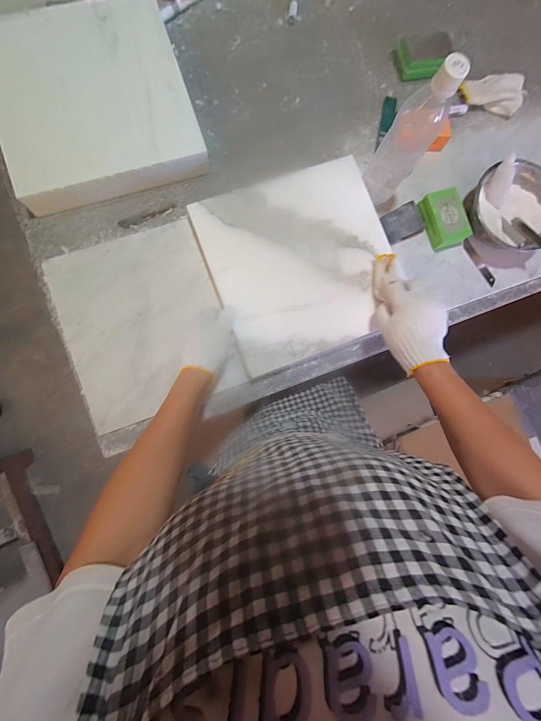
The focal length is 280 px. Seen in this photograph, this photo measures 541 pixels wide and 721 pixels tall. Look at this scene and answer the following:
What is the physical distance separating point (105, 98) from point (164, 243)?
0.241 meters

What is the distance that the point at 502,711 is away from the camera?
11.0cm

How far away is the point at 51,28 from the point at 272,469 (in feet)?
2.461

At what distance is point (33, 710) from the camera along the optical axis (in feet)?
0.571

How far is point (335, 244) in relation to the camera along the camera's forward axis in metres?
0.461

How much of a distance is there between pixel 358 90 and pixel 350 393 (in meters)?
0.590

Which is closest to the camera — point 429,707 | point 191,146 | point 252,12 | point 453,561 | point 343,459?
point 429,707

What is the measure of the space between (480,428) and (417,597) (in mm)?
261

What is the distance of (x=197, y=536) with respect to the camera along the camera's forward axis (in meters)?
0.187

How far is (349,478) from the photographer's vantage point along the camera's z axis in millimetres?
200

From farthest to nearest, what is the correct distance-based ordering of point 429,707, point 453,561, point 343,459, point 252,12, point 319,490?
1. point 252,12
2. point 343,459
3. point 319,490
4. point 453,561
5. point 429,707

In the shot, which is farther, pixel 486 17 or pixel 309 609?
pixel 486 17

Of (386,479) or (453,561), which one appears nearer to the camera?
(453,561)

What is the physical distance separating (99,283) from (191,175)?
0.239 meters

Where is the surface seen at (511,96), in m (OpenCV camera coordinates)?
(0.466, -0.509, 0.533)

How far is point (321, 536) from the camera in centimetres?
16.7

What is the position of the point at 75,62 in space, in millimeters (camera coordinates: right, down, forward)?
(-313, -478, 442)

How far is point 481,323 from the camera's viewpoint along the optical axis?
4.007 ft

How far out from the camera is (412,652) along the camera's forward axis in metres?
0.126

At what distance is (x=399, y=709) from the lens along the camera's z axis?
114 mm

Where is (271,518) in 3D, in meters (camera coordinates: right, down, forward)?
(0.000, 0.103, 0.180)

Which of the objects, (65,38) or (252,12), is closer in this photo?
(65,38)

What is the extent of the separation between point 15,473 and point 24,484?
67 millimetres
